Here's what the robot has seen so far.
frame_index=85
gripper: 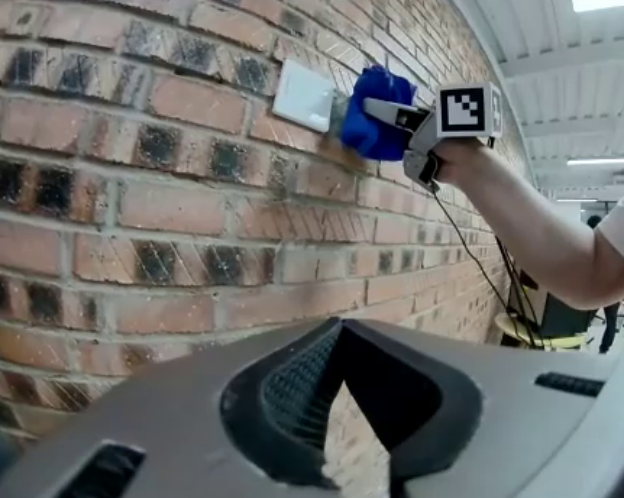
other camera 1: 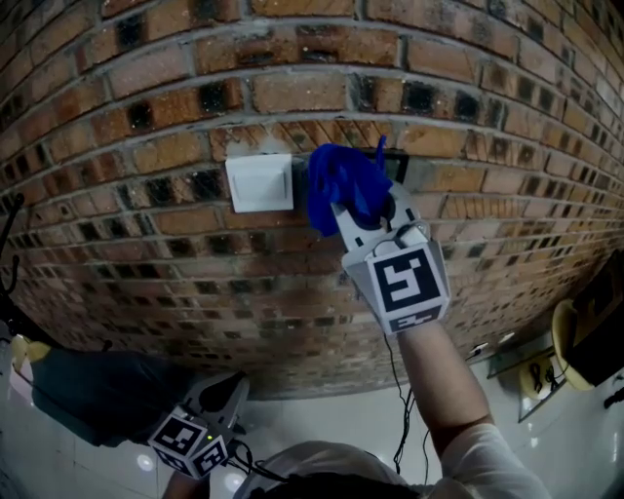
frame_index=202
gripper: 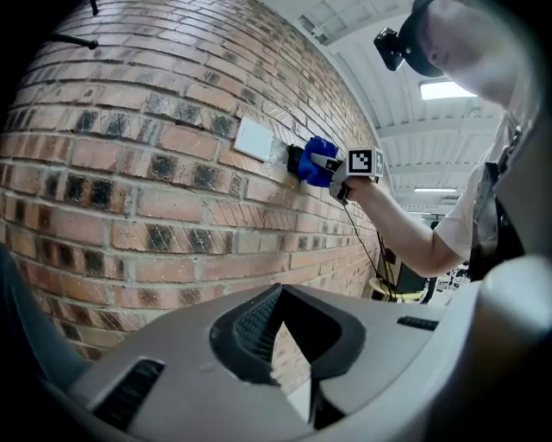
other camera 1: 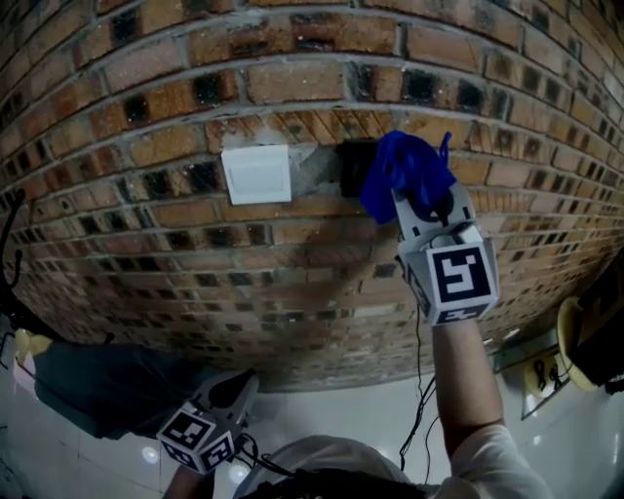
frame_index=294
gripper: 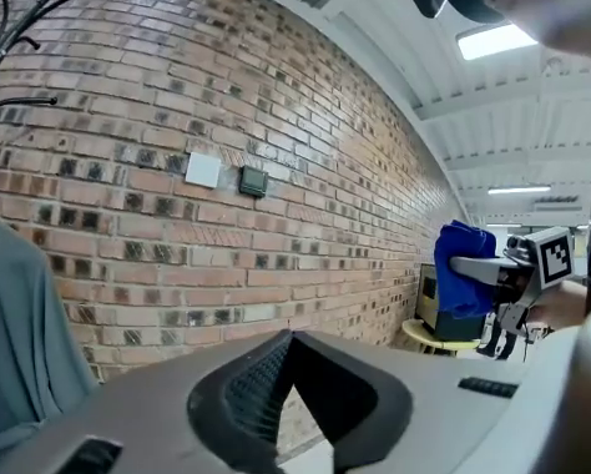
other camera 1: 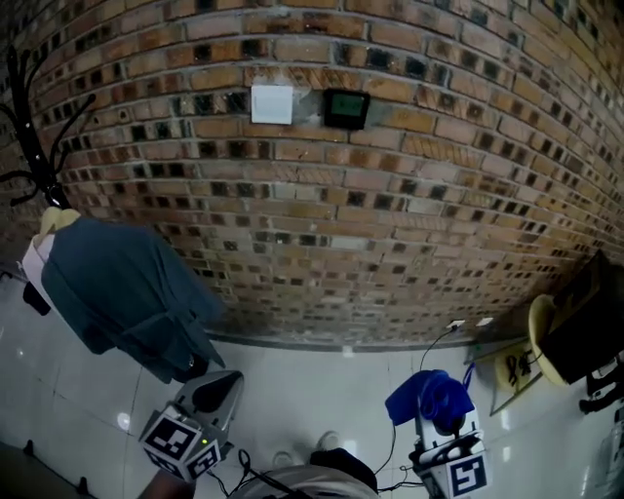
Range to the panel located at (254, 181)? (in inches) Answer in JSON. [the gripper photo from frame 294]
{"answer_in": 22.6}
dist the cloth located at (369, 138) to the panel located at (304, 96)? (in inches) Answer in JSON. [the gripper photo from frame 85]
{"answer_in": 4.6}
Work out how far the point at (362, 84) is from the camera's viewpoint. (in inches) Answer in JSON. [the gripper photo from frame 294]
{"answer_in": 38.0}
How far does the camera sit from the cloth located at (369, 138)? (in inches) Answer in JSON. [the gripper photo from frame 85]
{"answer_in": 11.6}
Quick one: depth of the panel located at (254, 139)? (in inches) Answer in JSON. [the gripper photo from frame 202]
{"answer_in": 10.9}
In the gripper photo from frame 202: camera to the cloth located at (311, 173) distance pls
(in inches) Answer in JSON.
{"answer_in": 14.3}
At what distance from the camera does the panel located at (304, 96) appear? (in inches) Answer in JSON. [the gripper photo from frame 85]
{"answer_in": 10.3}
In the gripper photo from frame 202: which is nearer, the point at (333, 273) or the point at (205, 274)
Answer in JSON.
{"answer": "point at (205, 274)"}
